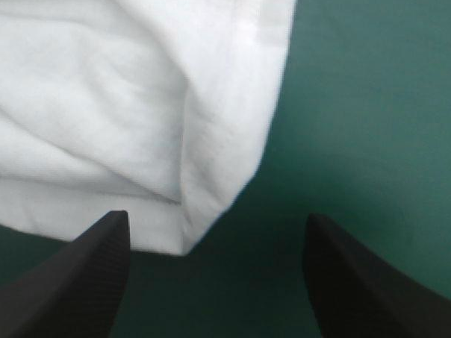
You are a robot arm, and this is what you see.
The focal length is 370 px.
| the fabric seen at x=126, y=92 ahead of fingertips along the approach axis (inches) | 0.9 |
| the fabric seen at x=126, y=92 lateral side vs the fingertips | left |
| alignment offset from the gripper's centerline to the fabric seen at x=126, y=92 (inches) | left 1.2, up 1.7 |
